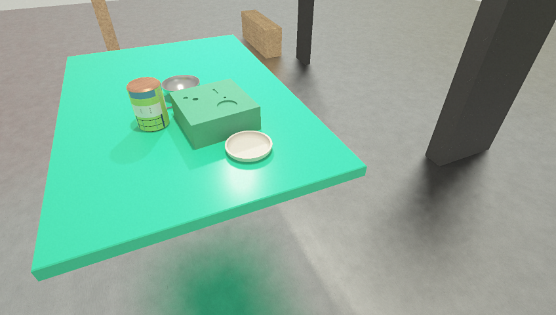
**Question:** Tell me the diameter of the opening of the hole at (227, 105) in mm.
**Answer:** 47 millimeters

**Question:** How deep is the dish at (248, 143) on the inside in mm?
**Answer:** 14 millimeters

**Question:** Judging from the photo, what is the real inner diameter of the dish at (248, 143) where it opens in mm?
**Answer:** 95 millimeters

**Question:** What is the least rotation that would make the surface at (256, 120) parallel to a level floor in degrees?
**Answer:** 90°

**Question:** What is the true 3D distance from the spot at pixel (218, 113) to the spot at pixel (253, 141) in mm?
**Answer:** 100 millimeters

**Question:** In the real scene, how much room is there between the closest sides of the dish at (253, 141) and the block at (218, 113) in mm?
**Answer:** 6 millimeters

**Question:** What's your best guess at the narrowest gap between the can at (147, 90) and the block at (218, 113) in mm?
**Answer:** 18 millimeters

